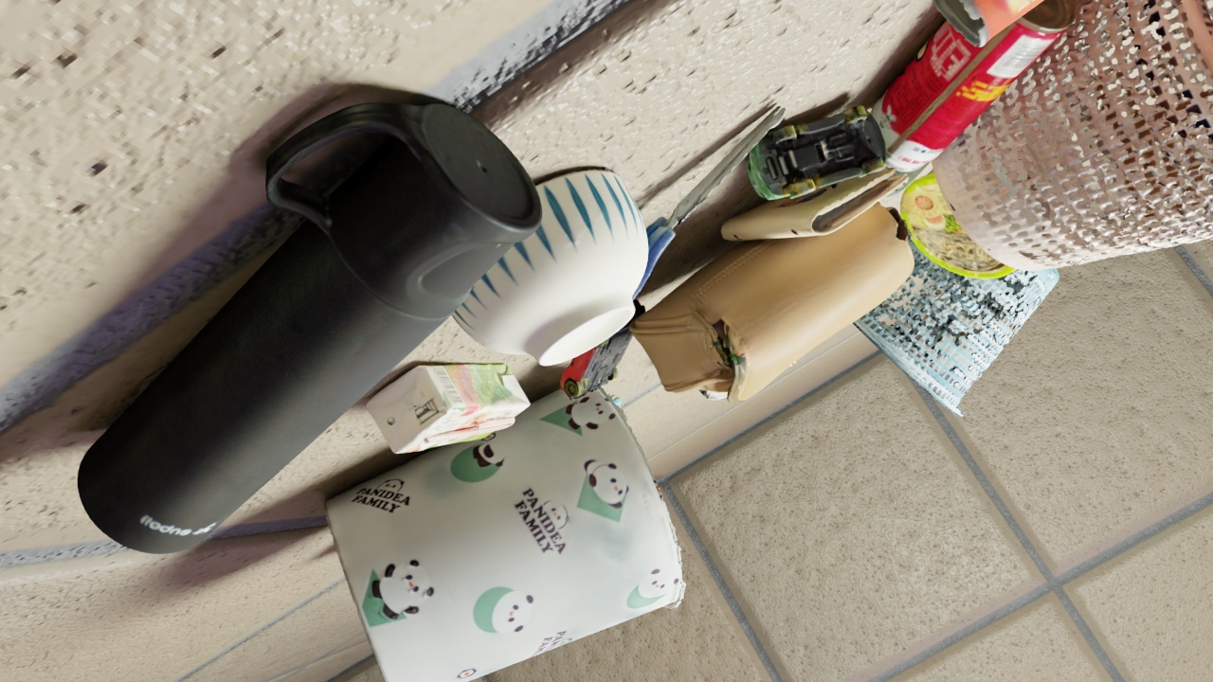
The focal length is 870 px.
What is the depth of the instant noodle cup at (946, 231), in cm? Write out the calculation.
Edges: (910, 183), (992, 279)
Physical size parallel to the image plane ≈ 10.8 cm
Apparent size = √((992 − 910)² + (279 − 183)²) = 126 px
Depth = focal length × physical size / apparent size = 870 × 10.8 / 126 = 74.6 cm
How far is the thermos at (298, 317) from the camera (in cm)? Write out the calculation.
Edges: (479, 121), (88, 513)
Physical size parallel to the image plane ≈ 22.7 cm
Apparent size = √((479 − 88)² + (513 − 121)²) = 554 px
Depth = focal length × physical size / apparent size = 870 × 22.7 / 554 = 35.6 cm
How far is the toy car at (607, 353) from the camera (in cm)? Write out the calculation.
Edges: (561, 389), (644, 310)
Physical size parallel to the image plane ≈ 9.3 cm
Apparent size = √((644 − 561)² + (389 − 310)²) = 115 px
Depth = focal length × physical size / apparent size = 870 × 9.3 / 115 = 70.4 cm
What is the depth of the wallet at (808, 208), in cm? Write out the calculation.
Edges: (721, 231), (912, 179)
Physical size parallel to the image plane ≈ 13.5 cm
Apparent size = √((912 − 721)² + (231 − 179)²) = 198 px
Depth = focal length × physical size / apparent size = 870 × 13.5 / 198 = 59.3 cm
